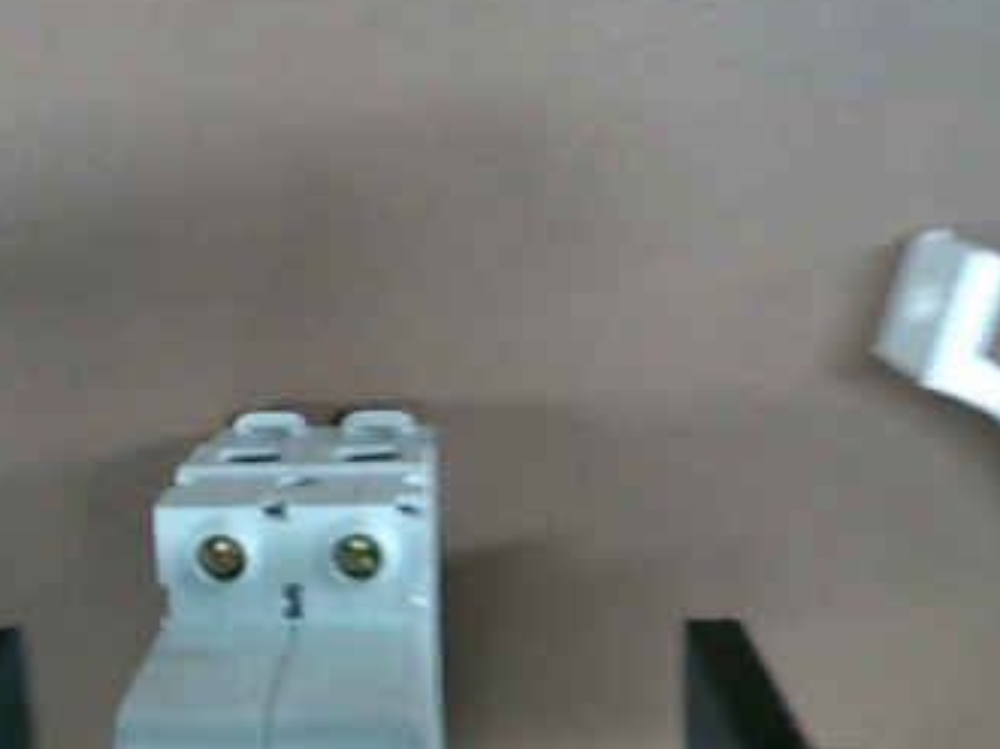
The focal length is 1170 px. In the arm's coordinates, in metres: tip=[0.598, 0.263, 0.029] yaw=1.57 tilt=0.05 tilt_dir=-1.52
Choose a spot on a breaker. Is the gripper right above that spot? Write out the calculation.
Breaker: pixel (282, 720)
Going straight down, the gripper lands at: (356, 650)
Offset right in the picture ≈ -0.005 m
Offset up in the picture ≈ 0.007 m (measured in the arm's xy plane; from this camera angle, the point appears below the landing spot)
Picture right, in the arm's axes = (cos(yaw), sin(yaw)) = (cos(1.57), sin(1.57)) = (0.001, 1.000)
Picture up, in the arm's axes = (-sin(yaw), cos(yaw)) = (-1.000, 0.001)
Move = offset right · picture right + offset up · picture up = -0.005 · (0.001, 1.000) + 0.007 · (-1.000, 0.001) = (-0.007, -0.005) m
Goal = tip + move = (0.598, 0.263) + (-0.007, -0.005) = (0.591, 0.258) m
Length of the move = √((-0.007)² + (-0.005)²) = 0.009 m
Lined up (within 0.02 m)? 0.009 < 0.02, so yes
